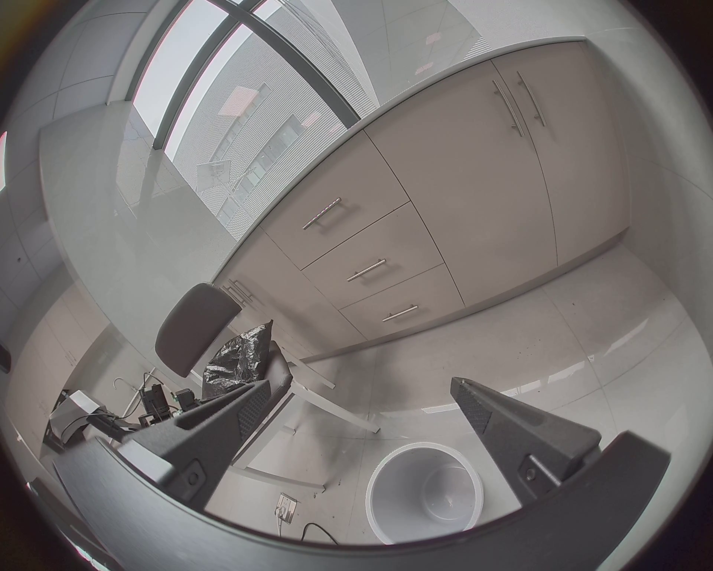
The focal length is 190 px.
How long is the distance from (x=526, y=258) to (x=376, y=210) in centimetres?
50.4

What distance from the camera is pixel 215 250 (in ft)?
3.836

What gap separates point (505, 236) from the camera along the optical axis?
1.544ft

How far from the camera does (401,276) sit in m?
0.630

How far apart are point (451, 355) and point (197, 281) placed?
1.434 meters

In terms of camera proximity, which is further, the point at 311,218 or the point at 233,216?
the point at 233,216

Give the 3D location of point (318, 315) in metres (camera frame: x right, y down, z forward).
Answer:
(-0.163, 0.128, 0.829)

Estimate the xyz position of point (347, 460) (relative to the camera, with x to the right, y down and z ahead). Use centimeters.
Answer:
(-3.5, 66.6, 58.1)

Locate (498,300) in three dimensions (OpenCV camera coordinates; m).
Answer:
(0.580, 0.060, 0.671)

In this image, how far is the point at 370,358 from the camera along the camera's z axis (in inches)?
36.91

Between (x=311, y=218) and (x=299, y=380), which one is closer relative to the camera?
(x=311, y=218)

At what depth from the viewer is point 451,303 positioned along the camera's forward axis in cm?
65.7

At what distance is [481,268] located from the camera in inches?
21.77

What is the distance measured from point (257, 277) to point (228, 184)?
78.4cm

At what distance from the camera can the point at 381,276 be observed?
647 millimetres

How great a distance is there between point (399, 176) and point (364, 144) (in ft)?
0.396

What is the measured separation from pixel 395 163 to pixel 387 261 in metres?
0.290

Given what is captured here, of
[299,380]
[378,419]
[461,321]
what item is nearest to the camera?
[378,419]

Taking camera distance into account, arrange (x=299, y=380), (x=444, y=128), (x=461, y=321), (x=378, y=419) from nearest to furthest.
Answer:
(x=444, y=128) → (x=378, y=419) → (x=461, y=321) → (x=299, y=380)

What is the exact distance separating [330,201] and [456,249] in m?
0.398

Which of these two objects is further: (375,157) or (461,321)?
(461,321)

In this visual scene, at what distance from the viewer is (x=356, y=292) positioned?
2.329 ft

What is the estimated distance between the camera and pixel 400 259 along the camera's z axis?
592 mm
